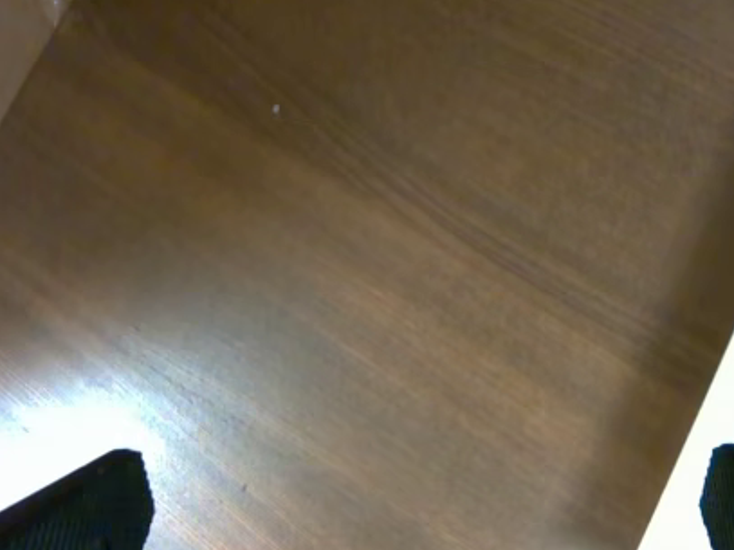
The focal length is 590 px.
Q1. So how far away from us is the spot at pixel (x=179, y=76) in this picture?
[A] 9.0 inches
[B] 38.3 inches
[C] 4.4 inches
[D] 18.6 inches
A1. D

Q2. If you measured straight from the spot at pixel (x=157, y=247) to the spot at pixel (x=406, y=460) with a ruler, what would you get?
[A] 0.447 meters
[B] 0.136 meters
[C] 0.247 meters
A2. C

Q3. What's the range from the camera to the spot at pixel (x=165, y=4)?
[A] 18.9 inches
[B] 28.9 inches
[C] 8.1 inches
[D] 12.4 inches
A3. A

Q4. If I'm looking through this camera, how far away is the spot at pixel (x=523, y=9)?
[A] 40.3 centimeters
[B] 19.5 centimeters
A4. A

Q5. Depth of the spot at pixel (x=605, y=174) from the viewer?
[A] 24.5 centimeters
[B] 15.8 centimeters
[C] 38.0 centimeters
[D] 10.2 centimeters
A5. C

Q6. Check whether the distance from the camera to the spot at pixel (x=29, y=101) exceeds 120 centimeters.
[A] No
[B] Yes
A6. A

